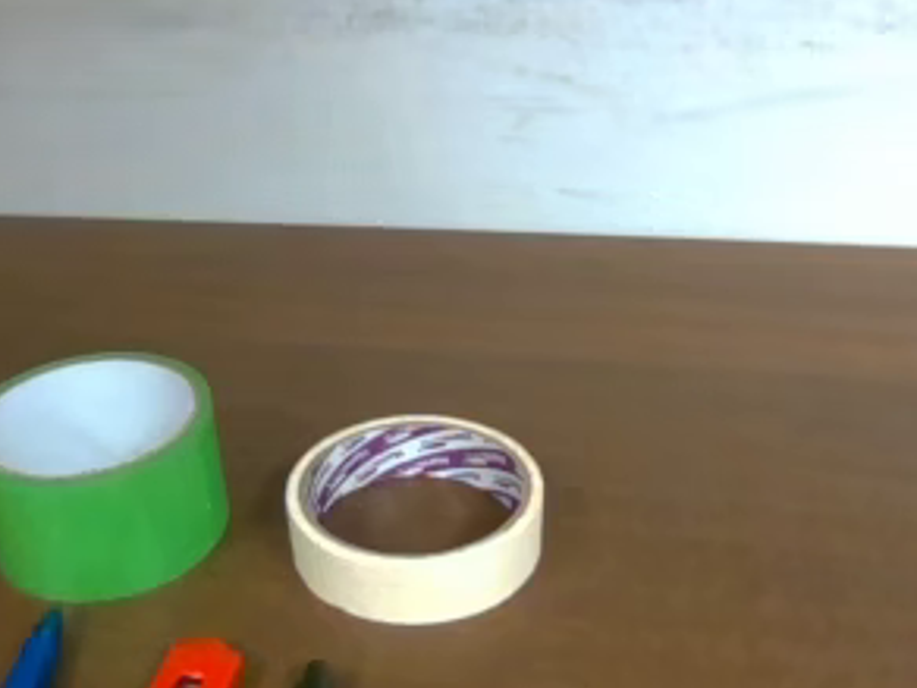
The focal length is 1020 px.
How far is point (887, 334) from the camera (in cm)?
47.9
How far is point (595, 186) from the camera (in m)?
0.59
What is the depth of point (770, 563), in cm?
35.0
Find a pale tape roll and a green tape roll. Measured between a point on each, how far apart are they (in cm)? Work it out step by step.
Pale tape roll: pixel (394, 589), depth ~ 32.9 cm
Green tape roll: pixel (86, 438), depth ~ 39.4 cm
Difference in the image plane ~ 12.8 cm
Depth difference = 39.4 - 32.9 = 6.5 cm
Distance = sqrt(difference in the image plane**2 + depth difference**2) = sqrt(12.8**2 + 6.5**2) = 14.4 cm
